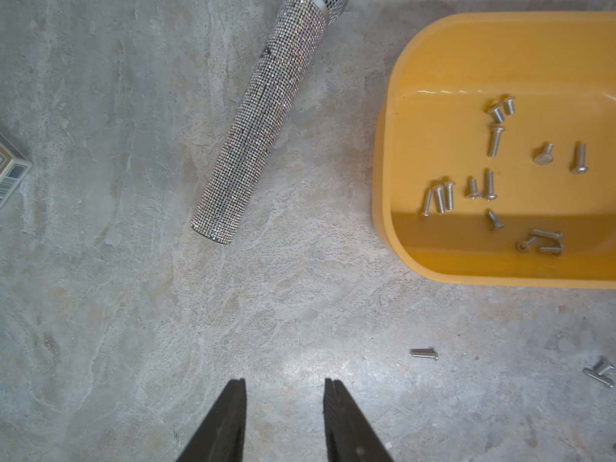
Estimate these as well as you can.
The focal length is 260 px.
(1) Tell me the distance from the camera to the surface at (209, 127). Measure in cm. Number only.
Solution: 23.4
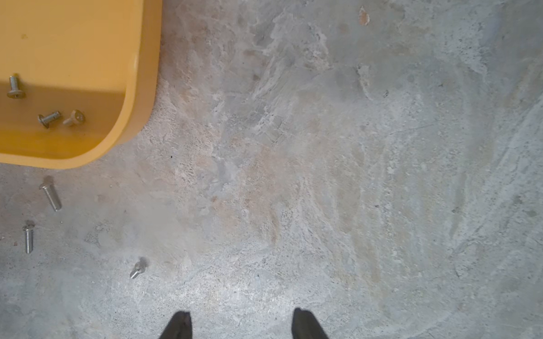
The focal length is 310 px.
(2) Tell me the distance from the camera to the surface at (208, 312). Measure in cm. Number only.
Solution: 25.7
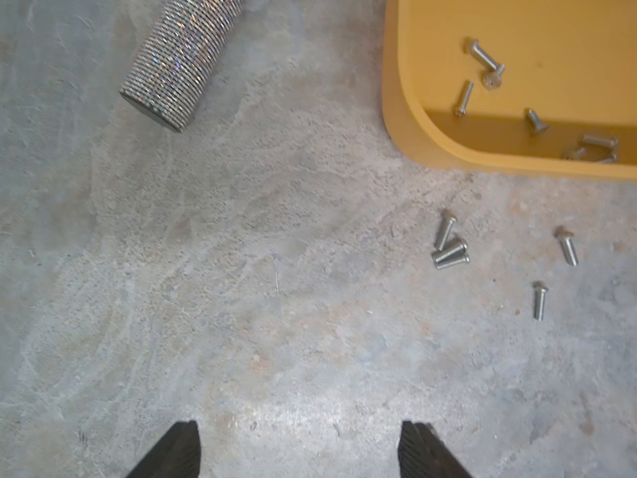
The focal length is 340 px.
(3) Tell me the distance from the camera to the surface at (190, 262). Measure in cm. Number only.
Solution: 21.9
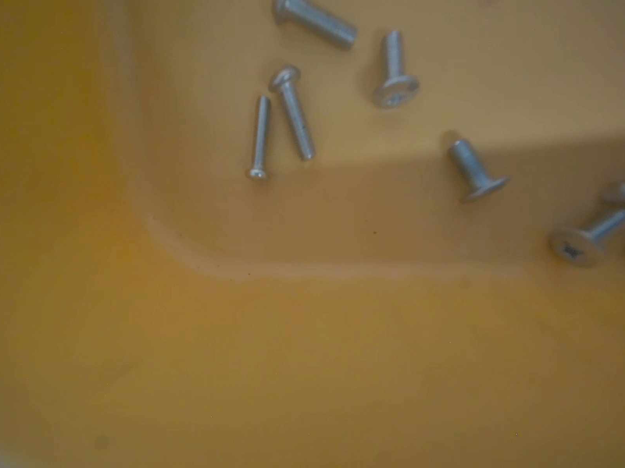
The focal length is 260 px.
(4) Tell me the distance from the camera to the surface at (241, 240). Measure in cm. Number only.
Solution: 8.5
